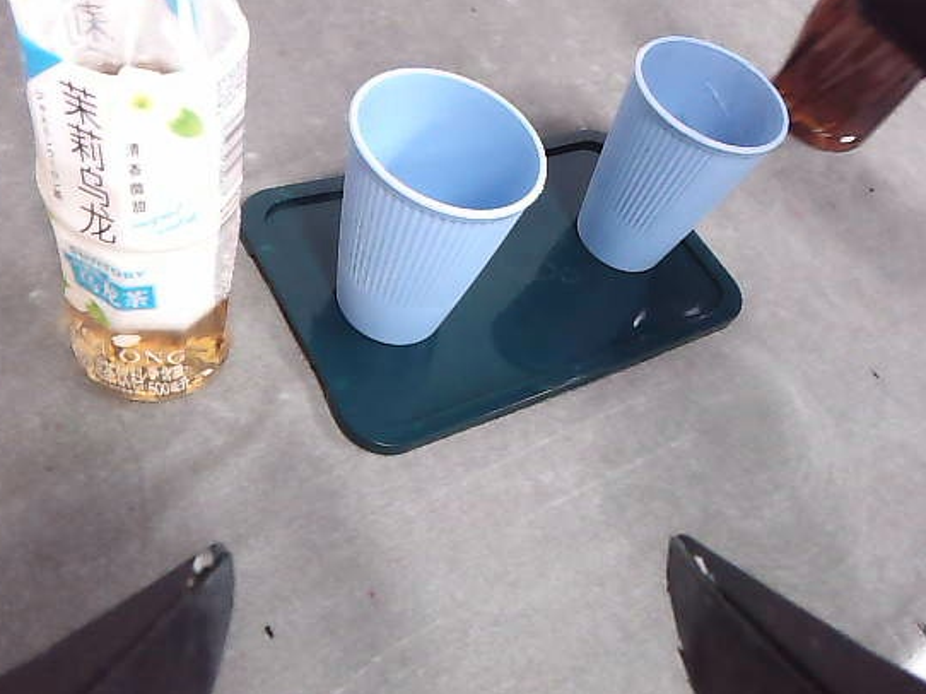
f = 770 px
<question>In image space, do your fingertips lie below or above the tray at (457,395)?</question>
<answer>below</answer>
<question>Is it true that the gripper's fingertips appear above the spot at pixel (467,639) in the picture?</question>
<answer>yep</answer>
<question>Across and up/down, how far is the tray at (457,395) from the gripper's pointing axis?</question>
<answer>right: 1 mm, down: 69 mm</answer>
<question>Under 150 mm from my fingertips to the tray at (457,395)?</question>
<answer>nope</answer>
